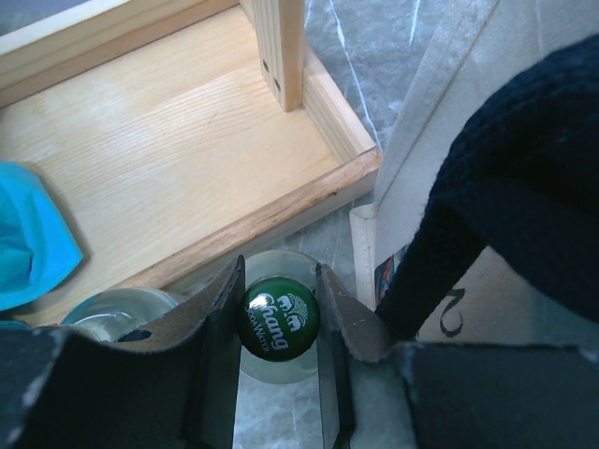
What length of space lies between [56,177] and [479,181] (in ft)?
1.100

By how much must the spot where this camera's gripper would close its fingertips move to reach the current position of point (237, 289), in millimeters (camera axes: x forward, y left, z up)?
(-30, 14, -3)

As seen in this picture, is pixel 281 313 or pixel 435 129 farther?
pixel 435 129

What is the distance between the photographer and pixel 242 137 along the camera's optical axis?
1.026 feet

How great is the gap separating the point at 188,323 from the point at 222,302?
1.7 centimetres

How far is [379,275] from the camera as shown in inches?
10.13

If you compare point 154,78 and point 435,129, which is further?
point 154,78

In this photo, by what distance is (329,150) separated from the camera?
310 millimetres

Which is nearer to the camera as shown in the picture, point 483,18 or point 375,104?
point 483,18

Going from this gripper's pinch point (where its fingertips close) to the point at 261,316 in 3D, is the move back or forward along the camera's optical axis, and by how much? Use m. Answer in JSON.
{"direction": "back", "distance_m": 0.060}

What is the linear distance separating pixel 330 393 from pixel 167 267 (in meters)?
0.225

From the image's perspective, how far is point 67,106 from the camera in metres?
0.317

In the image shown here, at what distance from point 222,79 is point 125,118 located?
9.0 centimetres

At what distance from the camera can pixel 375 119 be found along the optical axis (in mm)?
327

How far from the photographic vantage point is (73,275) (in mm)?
282

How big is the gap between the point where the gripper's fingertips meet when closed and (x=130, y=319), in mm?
70

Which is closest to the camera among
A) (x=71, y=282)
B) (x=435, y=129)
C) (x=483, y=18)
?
(x=483, y=18)

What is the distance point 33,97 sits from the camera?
31.8 centimetres

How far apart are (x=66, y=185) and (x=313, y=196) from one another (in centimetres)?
20.7

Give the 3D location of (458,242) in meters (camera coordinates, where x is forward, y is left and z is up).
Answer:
(0.072, -0.032, -0.003)

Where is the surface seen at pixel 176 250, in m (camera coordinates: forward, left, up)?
(0.289, 0.096, -0.018)

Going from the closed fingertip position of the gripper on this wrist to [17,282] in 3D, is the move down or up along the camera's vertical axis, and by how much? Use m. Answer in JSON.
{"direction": "down", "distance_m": 0.022}

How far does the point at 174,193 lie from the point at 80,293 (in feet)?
0.345

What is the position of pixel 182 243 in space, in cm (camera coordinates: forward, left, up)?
(29.0, 9.2, -1.3)

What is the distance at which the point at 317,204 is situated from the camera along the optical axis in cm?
25.6

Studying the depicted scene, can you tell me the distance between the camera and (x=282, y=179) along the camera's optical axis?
304 millimetres

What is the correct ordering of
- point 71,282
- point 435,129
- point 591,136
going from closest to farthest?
1. point 591,136
2. point 435,129
3. point 71,282
